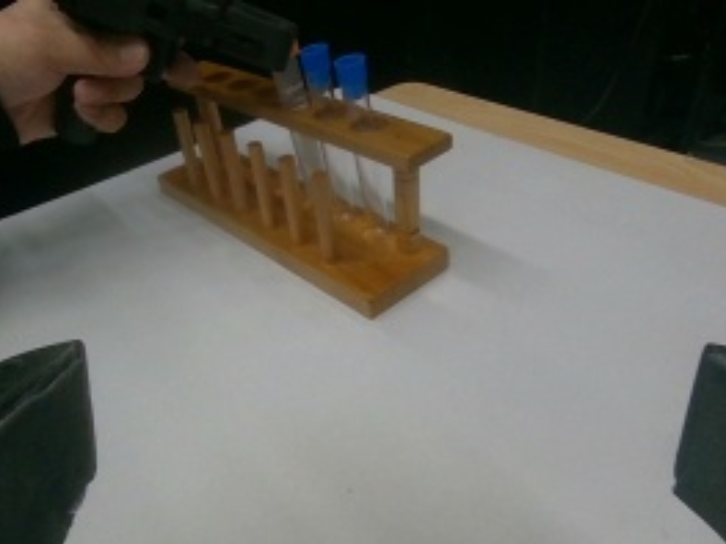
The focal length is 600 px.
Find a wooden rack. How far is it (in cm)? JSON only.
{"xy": [365, 255], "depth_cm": 36.1}
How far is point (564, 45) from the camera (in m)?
1.369
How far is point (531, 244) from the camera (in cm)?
37.7
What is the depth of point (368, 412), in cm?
28.6
